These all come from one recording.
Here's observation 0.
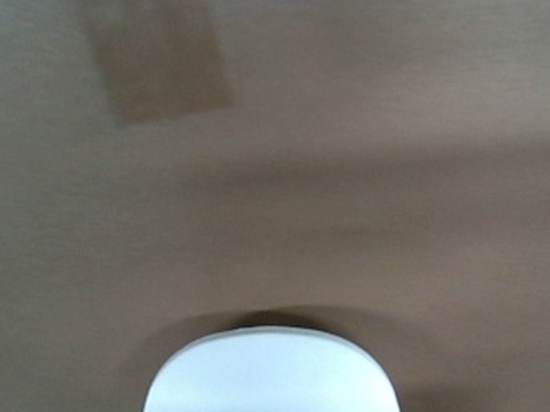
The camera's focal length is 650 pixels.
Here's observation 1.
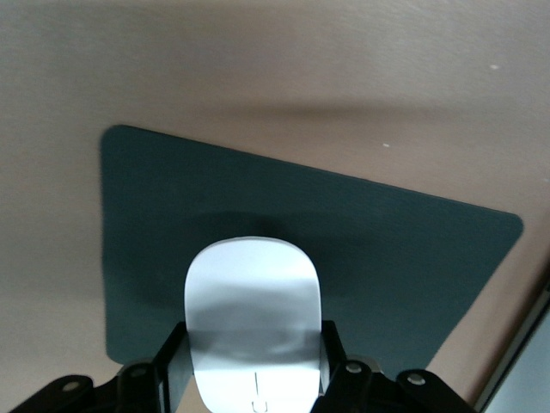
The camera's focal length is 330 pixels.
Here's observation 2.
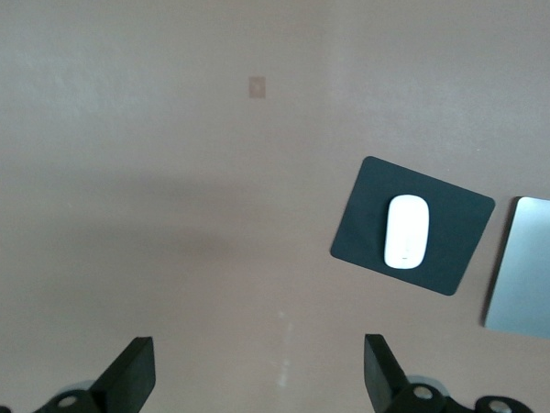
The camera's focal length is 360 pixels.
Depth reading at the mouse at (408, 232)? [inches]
19.9

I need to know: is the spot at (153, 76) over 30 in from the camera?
no

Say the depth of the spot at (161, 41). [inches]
20.1

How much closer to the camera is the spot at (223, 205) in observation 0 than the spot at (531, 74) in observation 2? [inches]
13.5

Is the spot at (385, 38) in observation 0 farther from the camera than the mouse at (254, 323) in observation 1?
no

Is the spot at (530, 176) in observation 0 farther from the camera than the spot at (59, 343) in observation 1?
no

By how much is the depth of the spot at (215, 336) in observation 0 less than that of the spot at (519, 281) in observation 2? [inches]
15.1

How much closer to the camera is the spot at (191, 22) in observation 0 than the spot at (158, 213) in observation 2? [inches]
16.9

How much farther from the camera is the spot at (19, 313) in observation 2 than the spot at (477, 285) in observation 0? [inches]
18.3

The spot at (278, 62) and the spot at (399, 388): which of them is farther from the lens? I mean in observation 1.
spot at (278, 62)

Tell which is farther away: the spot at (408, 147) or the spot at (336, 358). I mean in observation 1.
spot at (408, 147)

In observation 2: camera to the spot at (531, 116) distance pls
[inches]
19.3

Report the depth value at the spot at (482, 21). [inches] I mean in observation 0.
4.8

